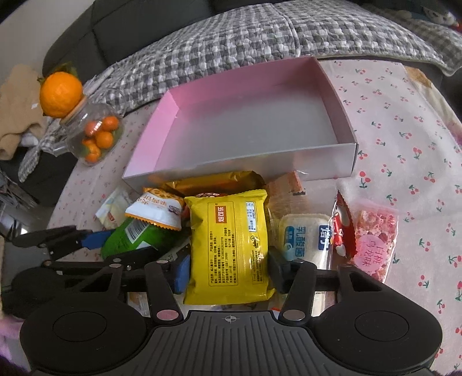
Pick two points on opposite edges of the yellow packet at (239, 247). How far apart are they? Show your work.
Physical span ≈ 5.0 cm
Endpoints: (191, 251), (267, 245)
Apparent span = √((267 − 191)² + (251 − 245)²) = 76 px
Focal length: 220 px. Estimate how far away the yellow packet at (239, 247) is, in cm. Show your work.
Distance from the camera = focal length × physical span / apparent span = 220 × 5.0 / 76 = 14.5 cm
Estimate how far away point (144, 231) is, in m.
0.19
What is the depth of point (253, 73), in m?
0.29
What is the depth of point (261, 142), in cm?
25.1
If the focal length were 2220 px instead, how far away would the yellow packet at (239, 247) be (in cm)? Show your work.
Distance from the camera = focal length × physical span / apparent span = 2220 × 5.0 / 76 = 146.1 cm
